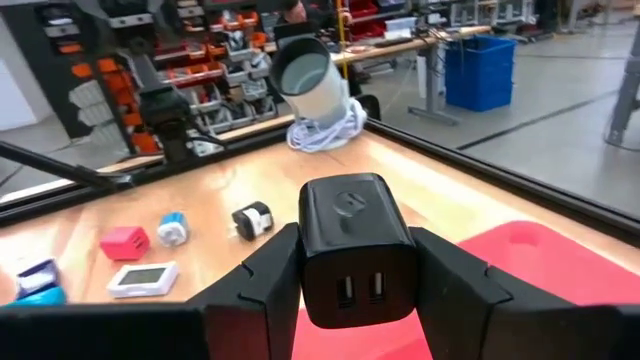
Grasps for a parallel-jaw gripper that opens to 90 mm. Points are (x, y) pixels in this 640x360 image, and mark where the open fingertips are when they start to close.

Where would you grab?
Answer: [[238, 244], [275, 211]]

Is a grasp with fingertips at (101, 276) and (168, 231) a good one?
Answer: No

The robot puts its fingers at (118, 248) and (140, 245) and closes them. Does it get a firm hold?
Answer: No

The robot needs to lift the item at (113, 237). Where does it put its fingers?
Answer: [[94, 272], [161, 228]]

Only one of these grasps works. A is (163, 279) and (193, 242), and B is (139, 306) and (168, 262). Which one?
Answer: B

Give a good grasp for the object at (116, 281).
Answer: [[123, 314], [161, 257]]

